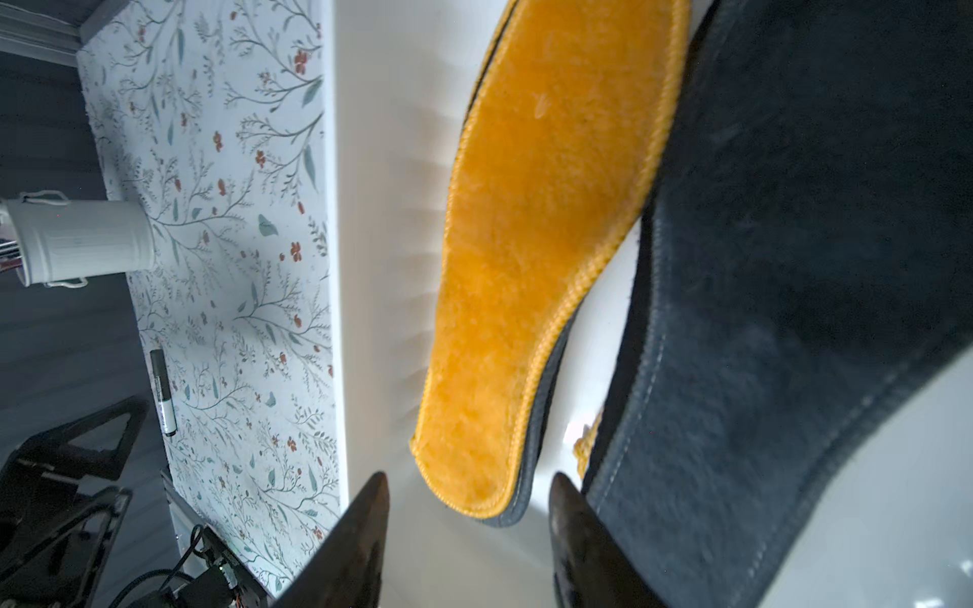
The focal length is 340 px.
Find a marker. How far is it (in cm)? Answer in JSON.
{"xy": [162, 393], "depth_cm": 54.5}
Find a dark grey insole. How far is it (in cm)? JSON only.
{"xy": [789, 263], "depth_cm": 9.4}
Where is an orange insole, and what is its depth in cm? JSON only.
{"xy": [536, 236], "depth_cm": 12.9}
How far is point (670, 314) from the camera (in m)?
0.114
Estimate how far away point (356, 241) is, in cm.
15.3
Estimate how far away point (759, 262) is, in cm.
9.7
